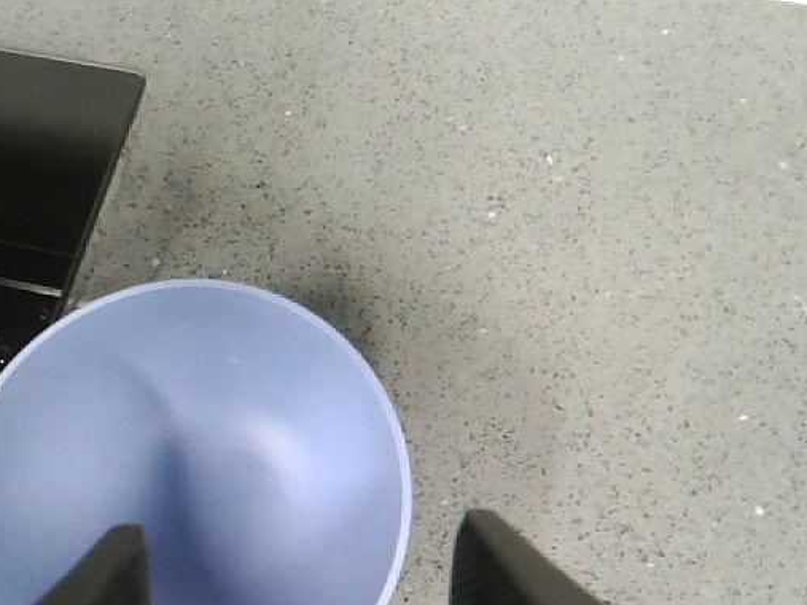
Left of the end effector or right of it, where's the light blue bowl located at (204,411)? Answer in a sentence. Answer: To grasp the light blue bowl located at (204,411), the jaws have to slide left.
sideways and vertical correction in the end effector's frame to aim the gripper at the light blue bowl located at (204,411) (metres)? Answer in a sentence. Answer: The sideways and vertical offset from the gripper's axis to the light blue bowl located at (204,411) is 0.04 metres left and 0.06 metres down.
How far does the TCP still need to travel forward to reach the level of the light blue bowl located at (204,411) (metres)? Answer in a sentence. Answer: Depth-wise, along the approach, the light blue bowl located at (204,411) lies in front of the fingers by 0.19 metres.
